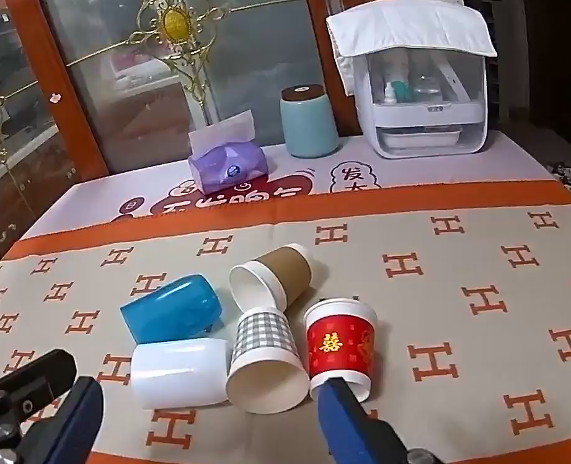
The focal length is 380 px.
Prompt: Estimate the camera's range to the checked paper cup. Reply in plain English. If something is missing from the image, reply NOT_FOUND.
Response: The camera is separated from the checked paper cup by 11.3 inches.

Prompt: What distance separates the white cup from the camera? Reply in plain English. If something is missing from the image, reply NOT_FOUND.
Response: In camera coordinates, the white cup has a depth of 12.2 inches.

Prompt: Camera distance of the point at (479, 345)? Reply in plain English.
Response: In this image, the depth of the point at (479, 345) is roughly 13.4 inches.

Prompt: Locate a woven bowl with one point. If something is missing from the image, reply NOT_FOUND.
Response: NOT_FOUND

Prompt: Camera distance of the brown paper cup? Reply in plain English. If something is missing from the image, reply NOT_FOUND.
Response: The range from the camera to the brown paper cup is 15.2 inches.

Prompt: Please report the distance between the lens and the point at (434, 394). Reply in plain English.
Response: From where the picture was taken, the point at (434, 394) is about 12.1 inches away.

